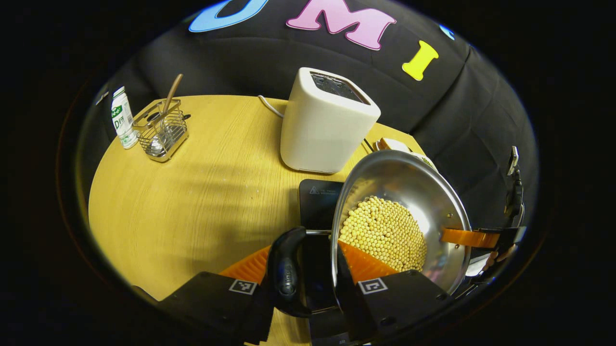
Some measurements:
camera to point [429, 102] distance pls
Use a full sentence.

The photo places point [429, 102] at a depth of 586 millimetres.

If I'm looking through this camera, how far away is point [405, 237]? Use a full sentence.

The camera sees point [405, 237] at a depth of 199 millimetres.

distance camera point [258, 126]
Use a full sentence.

The camera sees point [258, 126] at a depth of 350 millimetres.

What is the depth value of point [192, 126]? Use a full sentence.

Relative to the camera, point [192, 126] sits at a depth of 282 millimetres.

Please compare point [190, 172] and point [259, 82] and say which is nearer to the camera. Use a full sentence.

Out of point [190, 172] and point [259, 82], closest to the camera is point [190, 172].

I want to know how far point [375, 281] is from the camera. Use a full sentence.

From the lens, point [375, 281] is about 62 millimetres away.

